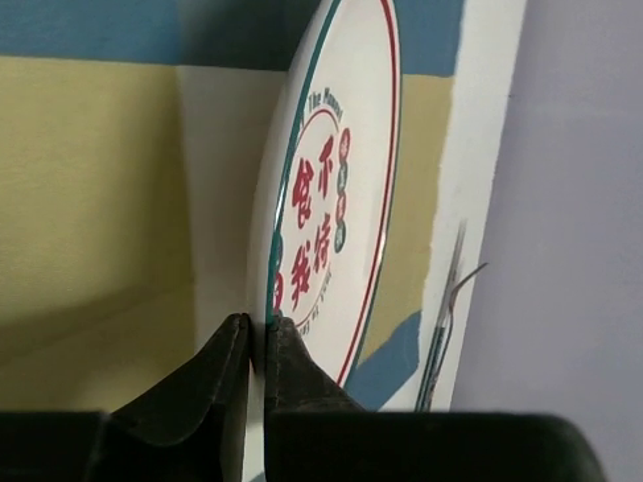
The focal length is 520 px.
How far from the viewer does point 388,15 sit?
9.35 inches

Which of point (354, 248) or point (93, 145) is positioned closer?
point (93, 145)

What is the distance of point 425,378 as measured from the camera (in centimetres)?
58.5

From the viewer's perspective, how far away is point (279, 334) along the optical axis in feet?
0.402

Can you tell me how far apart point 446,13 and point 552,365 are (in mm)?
556

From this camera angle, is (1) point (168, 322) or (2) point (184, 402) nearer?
(2) point (184, 402)

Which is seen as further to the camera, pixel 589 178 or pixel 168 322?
pixel 589 178

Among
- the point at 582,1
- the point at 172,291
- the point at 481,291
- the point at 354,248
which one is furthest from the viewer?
the point at 481,291

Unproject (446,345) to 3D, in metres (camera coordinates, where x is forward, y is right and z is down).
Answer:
(0.636, 0.151, 0.127)

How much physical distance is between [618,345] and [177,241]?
0.703 metres

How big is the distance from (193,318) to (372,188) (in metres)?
0.146

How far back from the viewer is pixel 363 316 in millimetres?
313

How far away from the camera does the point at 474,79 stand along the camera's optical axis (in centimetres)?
49.2

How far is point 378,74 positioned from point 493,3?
294 mm

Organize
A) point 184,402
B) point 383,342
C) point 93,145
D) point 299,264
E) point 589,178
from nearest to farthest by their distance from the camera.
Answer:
point 184,402, point 93,145, point 299,264, point 383,342, point 589,178

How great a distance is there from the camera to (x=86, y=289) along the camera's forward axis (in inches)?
5.87

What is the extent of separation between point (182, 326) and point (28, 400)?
6.3cm

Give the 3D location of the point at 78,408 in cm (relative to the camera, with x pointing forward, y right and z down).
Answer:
(15.4, -7.6, 5.3)

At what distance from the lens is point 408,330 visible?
468mm

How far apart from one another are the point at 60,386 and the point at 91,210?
53 millimetres

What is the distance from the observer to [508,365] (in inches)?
30.74

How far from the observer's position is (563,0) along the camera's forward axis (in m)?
0.637

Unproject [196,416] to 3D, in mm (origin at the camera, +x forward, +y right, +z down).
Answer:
(74, -19, 26)
